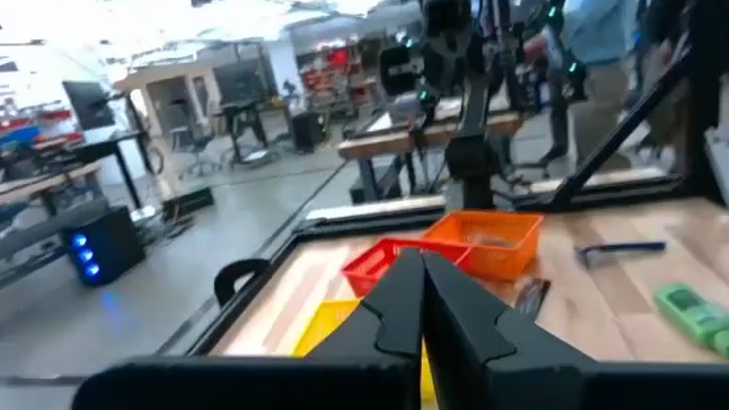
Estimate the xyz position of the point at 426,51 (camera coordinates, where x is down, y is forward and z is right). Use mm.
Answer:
(-196, 541, 79)

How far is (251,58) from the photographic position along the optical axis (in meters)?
4.862

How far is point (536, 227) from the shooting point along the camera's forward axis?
0.641m

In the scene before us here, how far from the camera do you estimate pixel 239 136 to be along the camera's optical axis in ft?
16.763

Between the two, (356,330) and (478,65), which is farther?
(478,65)

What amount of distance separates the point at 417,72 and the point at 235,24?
483.7 centimetres

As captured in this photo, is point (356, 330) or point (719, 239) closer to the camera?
point (356, 330)

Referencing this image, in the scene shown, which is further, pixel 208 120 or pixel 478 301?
pixel 208 120

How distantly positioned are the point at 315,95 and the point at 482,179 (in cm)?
443.8

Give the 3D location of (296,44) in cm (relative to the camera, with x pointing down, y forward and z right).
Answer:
(-181.5, 481.7, -76.7)

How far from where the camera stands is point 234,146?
513.3cm

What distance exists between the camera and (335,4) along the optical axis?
15.333 ft

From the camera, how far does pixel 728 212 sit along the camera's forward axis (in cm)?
65.9

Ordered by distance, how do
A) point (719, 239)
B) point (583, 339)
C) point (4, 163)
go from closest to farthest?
point (583, 339) < point (719, 239) < point (4, 163)

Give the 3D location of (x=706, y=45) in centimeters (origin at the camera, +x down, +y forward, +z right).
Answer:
(-26.1, 66.6, 55.7)

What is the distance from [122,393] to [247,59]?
527.4 centimetres

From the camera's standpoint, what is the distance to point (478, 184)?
30.15 inches

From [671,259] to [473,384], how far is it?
0.668 meters

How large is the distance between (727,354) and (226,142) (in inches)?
205.45

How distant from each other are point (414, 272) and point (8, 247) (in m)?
4.145

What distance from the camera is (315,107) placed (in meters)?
4.991

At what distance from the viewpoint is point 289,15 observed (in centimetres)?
472.8

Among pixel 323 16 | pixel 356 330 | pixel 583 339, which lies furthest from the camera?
pixel 323 16
